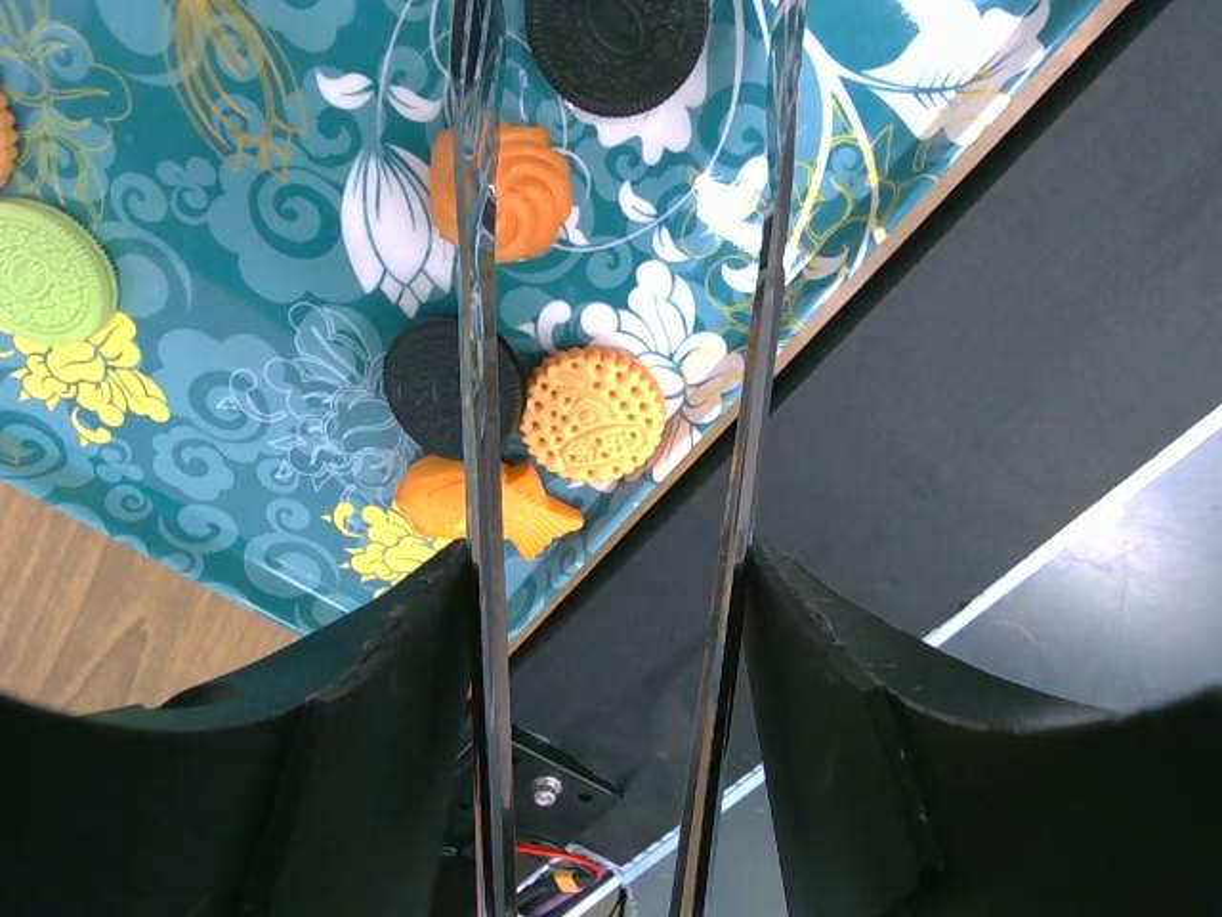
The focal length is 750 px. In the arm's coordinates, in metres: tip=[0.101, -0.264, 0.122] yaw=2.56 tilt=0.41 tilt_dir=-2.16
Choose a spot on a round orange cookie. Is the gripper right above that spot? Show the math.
Round orange cookie: at (596, 411)
Spot straight below the gripper: (611, 379)
Error right in the image ≈ -0.005 m
Error up in the image ≈ -0.011 m
Image right, in the arm's axes = (cos(yaw), sin(yaw)) = (cos(2.56), sin(2.56)) = (-0.836, 0.549)
Image up, in the arm's axes = (-sin(yaw), cos(yaw)) = (-0.549, -0.836)
Move = error right × image right + error up × image up = -0.005 × (-0.836, 0.549) + (-0.011) × (-0.549, -0.836) = (0.010, 0.006) m
Target = tip + move = (0.101, -0.264) + (0.010, 0.006) = (0.111, -0.258) m
Length of the move = √(0.010² + 0.006²) = 0.012 m
Lined up (within 0.02 m)? 0.012 < 0.02, so yes
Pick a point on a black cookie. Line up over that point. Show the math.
Black cookie: at (615, 42)
Spot straight below the gripper: (611, 379)
Error right in the image ≈ 0.003 m
Error up in the image ≈ 0.094 m
Image right, in the arm's axes = (cos(yaw), sin(yaw)) = (cos(2.56), sin(2.56)) = (-0.836, 0.549)
Image up, in the arm's axes = (-sin(yaw), cos(yaw)) = (-0.549, -0.836)
Move = error right × image right + error up × image up = 0.003 × (-0.836, 0.549) + 0.094 × (-0.549, -0.836) = (-0.054, -0.077) m
Target = tip + move = (0.101, -0.264) + (-0.054, -0.077) = (0.047, -0.341) m
Length of the move = √((-0.054)² + (-0.077)²) = 0.094 m
Lined up to begin with (within 0.02 m)? 0.094 ≥ 0.02, so no
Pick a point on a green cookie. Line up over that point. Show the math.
Green cookie: at (54, 272)
Spot straight below the gripper: (611, 379)
Error right in the image ≈ -0.168 m
Error up in the image ≈ 0.037 m
Image right, in the arm's axes = (cos(yaw), sin(yaw)) = (cos(2.56), sin(2.56)) = (-0.836, 0.549)
Image up, in the arm's axes = (-sin(yaw), cos(yaw)) = (-0.549, -0.836)
Move = error right × image right + error up × image up = -0.168 × (-0.836, 0.549) + 0.037 × (-0.549, -0.836) = (0.120, -0.123) m
Target = tip + move = (0.101, -0.264) + (0.120, -0.123) = (0.221, -0.387) m
Length of the move = √(0.120² + (-0.123)²) = 0.172 m
Lined up to begin with (within 0.02 m)? 0.172 ≥ 0.02, so no
